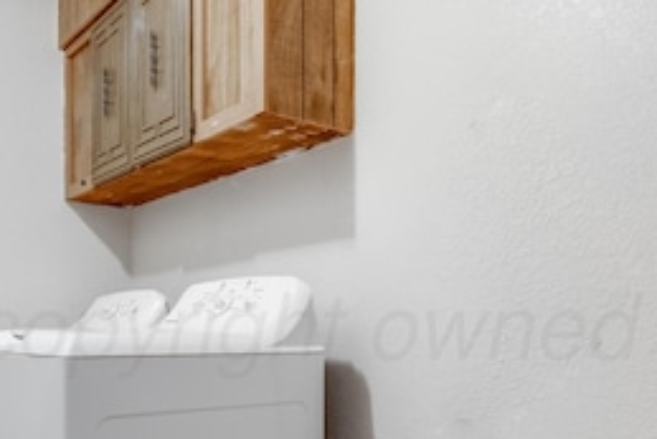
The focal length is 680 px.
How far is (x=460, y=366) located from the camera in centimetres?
153

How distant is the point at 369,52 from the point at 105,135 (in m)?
1.14

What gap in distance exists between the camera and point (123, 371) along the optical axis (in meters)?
1.29

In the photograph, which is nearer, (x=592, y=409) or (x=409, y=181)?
(x=592, y=409)

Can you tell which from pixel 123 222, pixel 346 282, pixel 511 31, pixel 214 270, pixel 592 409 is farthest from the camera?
pixel 123 222

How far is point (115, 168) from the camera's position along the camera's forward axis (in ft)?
8.03

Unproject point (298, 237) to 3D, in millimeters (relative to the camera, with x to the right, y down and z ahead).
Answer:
(-90, 66, 2064)

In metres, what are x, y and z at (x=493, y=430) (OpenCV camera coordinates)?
(0.36, 0.46, 1.43)

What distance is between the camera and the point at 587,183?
1.34 metres

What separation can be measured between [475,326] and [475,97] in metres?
0.51

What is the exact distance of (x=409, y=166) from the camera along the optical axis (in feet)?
5.67

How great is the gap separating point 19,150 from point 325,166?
1.50 meters

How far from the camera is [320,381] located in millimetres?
1652

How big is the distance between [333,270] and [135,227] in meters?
1.46

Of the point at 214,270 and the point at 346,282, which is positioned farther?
the point at 214,270

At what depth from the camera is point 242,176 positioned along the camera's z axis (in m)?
2.36

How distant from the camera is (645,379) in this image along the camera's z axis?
119cm

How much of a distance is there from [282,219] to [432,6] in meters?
0.75

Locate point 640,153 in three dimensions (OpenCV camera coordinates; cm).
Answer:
(56, -11, 126)

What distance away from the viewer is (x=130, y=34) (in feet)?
7.84

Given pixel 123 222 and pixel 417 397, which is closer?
pixel 417 397

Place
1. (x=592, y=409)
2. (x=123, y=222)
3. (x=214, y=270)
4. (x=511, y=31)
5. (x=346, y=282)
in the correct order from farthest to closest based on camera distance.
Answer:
(x=123, y=222) → (x=214, y=270) → (x=346, y=282) → (x=511, y=31) → (x=592, y=409)

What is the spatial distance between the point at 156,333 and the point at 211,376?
153 mm
